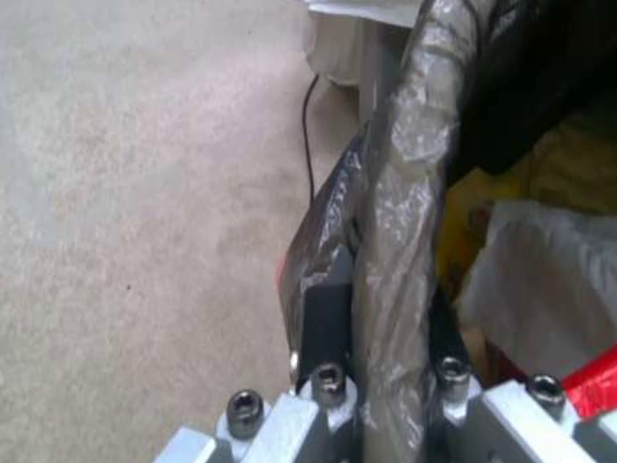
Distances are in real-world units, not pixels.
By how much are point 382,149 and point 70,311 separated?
21.44 inches

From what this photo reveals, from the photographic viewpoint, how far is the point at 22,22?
1.060 meters

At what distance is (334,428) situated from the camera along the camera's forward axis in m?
0.094

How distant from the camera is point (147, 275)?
23.25 inches

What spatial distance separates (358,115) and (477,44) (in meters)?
0.739

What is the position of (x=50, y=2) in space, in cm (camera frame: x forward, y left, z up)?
(114.0, 65.7, 43.8)

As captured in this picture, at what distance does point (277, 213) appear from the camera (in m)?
0.680

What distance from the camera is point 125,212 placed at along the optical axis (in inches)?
26.11

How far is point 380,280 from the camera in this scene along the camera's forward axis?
108mm

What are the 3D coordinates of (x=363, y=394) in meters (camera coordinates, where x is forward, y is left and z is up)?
(0.101, -0.013, -0.029)

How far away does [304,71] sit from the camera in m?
0.961

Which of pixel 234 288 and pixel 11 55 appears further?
pixel 11 55

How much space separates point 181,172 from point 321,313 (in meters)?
0.649

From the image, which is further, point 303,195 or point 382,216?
point 303,195

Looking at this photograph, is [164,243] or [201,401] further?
[164,243]

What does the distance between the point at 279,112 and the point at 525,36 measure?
0.700m

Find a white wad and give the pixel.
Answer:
[576,275]

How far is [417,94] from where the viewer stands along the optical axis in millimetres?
121
